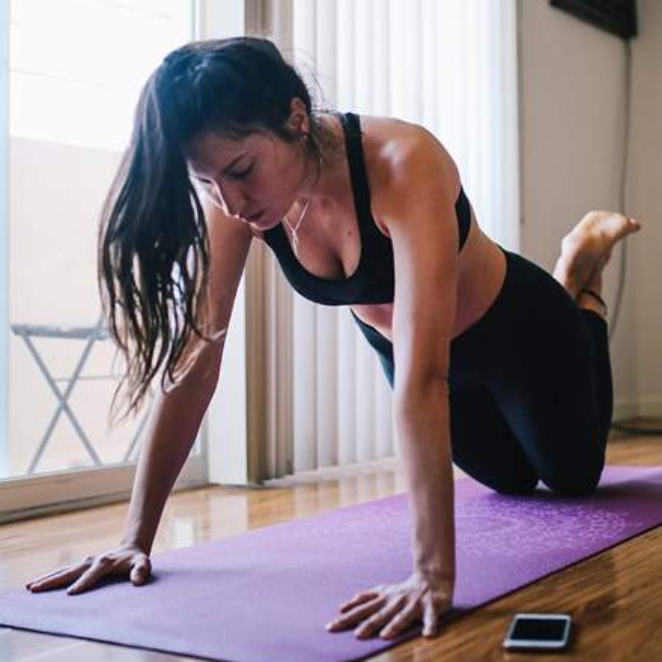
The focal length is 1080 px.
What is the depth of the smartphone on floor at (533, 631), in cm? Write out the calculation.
Edges: (506, 632), (572, 633)
Real size ≈ 7.5 cm
Size in the image = sqrt((572 - 506)^2 + (633 - 632)^2) = 66 px
Distance = focal length * real size / size in the image = 1080 * 7.5 / 66 = 122.7 cm
